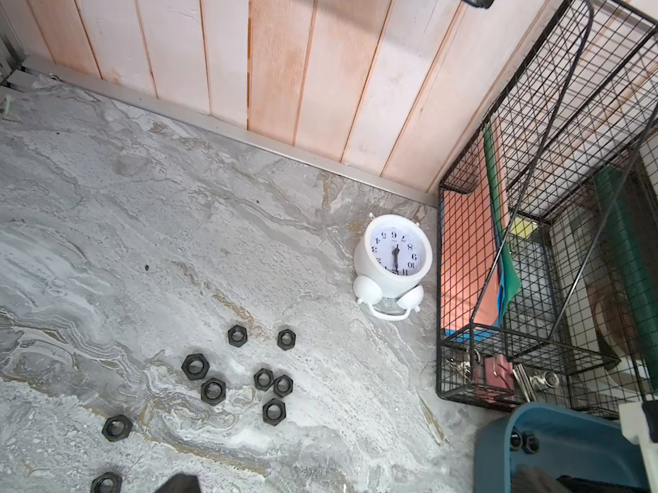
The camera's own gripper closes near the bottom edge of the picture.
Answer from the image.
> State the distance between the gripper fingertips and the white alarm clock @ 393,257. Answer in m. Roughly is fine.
About 0.31 metres
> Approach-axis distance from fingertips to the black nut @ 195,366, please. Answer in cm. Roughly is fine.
About 18 centimetres
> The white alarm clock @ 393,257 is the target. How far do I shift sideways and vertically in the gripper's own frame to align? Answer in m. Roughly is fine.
Right by 0.04 metres, down by 0.05 metres
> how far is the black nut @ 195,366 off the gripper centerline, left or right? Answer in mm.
Left by 149 millimetres
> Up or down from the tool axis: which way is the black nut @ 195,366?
Down
